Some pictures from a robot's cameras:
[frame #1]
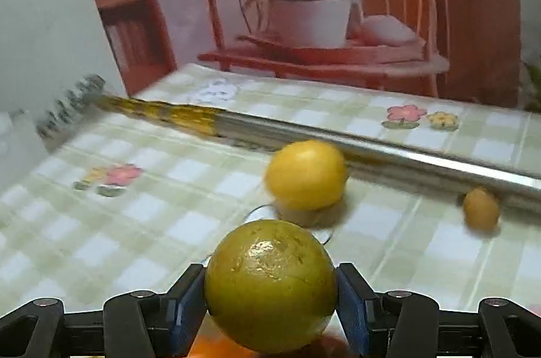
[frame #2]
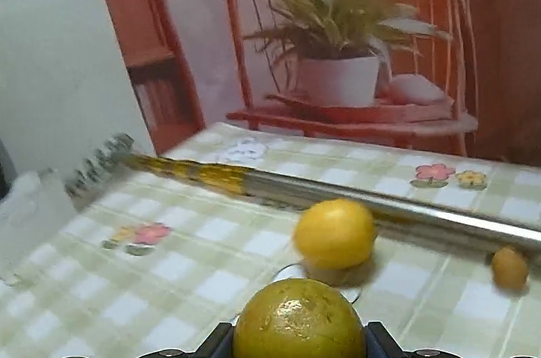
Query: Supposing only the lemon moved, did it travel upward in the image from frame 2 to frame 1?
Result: yes
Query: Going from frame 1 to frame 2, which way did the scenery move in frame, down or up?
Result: down
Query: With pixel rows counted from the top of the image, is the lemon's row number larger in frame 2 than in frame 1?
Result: yes
